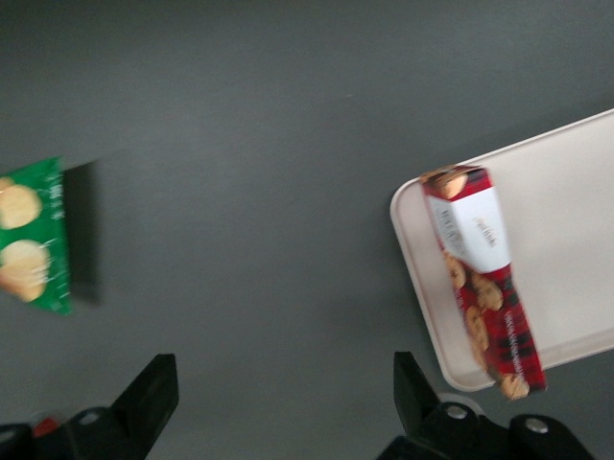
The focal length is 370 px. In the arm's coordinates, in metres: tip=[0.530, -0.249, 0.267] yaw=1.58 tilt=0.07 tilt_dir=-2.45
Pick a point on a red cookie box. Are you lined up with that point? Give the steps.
Red cookie box: pixel (483, 276)
Going straight down, the gripper lands at: (307, 255)
Offset right in the picture: about 0.163 m
Offset up in the picture: about -0.007 m
Picture right, in the arm's axes = (cos(yaw), sin(yaw)) = (cos(1.58), sin(1.58)) = (-0.009, 1.000)
Picture up, in the arm's axes = (-sin(yaw), cos(yaw)) = (-1.000, -0.009)
Move = offset right * picture right + offset up * picture up = 0.163 * (-0.009, 1.000) + (-0.007) * (-1.000, -0.009) = (0.006, 0.163) m
Target = tip + move = (0.530, -0.249) + (0.006, 0.163) = (0.536, -0.086) m
Length of the move = sqrt(0.006^2 + 0.163^2) = 0.163 m
Lined up (within 0.02 m)? 0.163 >= 0.02, so no
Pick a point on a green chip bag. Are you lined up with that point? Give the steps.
Green chip bag: pixel (34, 236)
Going straight down, the gripper lands at: (307, 255)
Offset right in the picture: about -0.283 m
Offset up in the picture: about 0.030 m
Picture right, in the arm's axes = (cos(yaw), sin(yaw)) = (cos(1.58), sin(1.58)) = (-0.009, 1.000)
Picture up, in the arm's axes = (-sin(yaw), cos(yaw)) = (-1.000, -0.009)
Move = offset right * picture right + offset up * picture up = -0.283 * (-0.009, 1.000) + 0.030 * (-1.000, -0.009) = (-0.027, -0.283) m
Target = tip + move = (0.530, -0.249) + (-0.027, -0.283) = (0.503, -0.532) m
Length of the move = sqrt((-0.027)^2 + (-0.283)^2) = 0.284 m
Lined up (within 0.02 m)? 0.284 >= 0.02, so no
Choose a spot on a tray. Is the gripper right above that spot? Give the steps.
Tray: pixel (566, 220)
Going straight down, the gripper lands at: (307, 255)
Offset right in the picture: about 0.283 m
Offset up in the picture: about 0.036 m
Picture right, in the arm's axes = (cos(yaw), sin(yaw)) = (cos(1.58), sin(1.58)) = (-0.009, 1.000)
Picture up, in the arm's axes = (-sin(yaw), cos(yaw)) = (-1.000, -0.009)
Move = offset right * picture right + offset up * picture up = 0.283 * (-0.009, 1.000) + 0.036 * (-1.000, -0.009) = (-0.039, 0.283) m
Target = tip + move = (0.530, -0.249) + (-0.039, 0.283) = (0.491, 0.034) m
Length of the move = sqrt((-0.039)^2 + 0.283^2) = 0.286 m
Lined up (within 0.02 m)? 0.286 >= 0.02, so no
